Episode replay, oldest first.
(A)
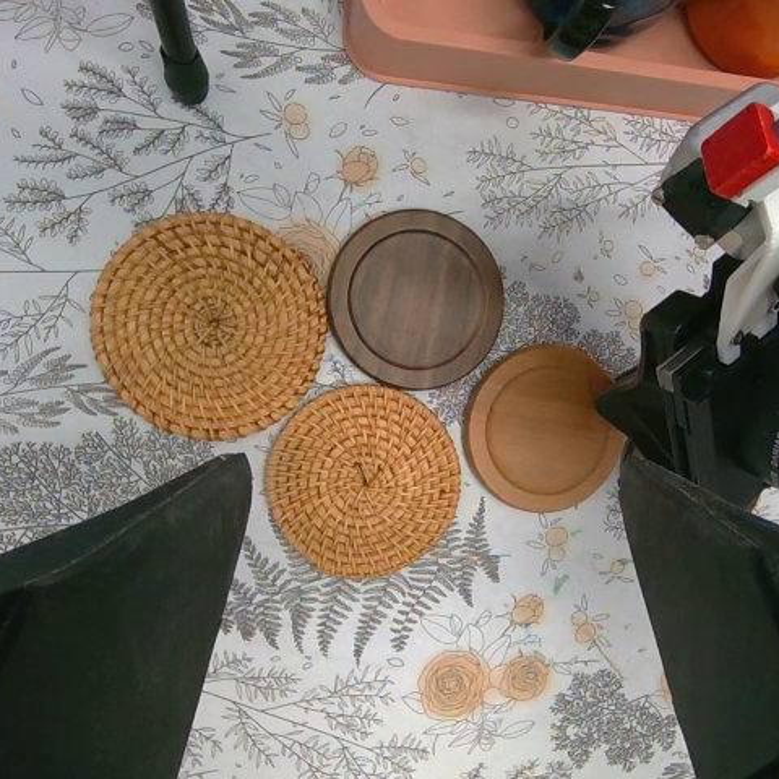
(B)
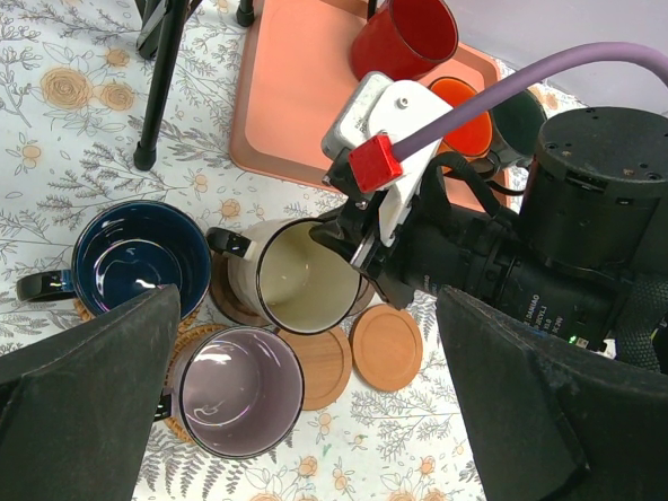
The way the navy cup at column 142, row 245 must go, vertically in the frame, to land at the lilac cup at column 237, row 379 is down.
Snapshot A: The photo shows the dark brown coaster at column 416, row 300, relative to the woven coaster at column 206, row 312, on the right.
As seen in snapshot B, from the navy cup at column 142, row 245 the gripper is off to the right.
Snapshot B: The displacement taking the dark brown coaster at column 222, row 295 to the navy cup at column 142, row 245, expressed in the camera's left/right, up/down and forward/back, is 6 cm left, 4 cm up and 4 cm back.
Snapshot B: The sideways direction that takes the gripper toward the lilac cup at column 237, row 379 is left.
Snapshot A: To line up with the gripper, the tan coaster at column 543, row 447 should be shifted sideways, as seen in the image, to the left.
